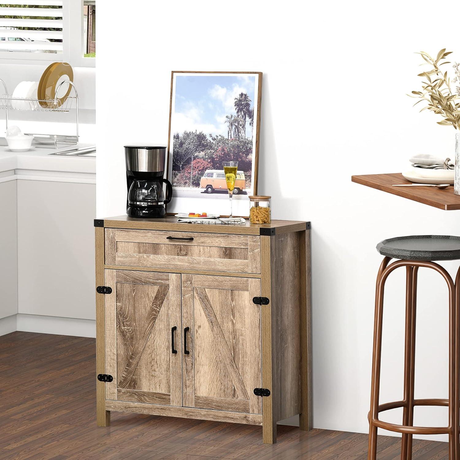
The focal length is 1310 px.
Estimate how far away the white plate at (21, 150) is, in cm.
791.3
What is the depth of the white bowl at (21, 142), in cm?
789.4
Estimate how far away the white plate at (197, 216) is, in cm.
553.2
